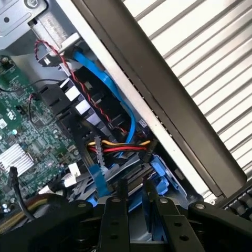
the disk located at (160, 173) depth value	0.199 m
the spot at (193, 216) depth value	0.102 m
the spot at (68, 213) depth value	0.093 m
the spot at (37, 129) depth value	0.330 m
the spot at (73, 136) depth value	0.176 m
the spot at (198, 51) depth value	0.359 m
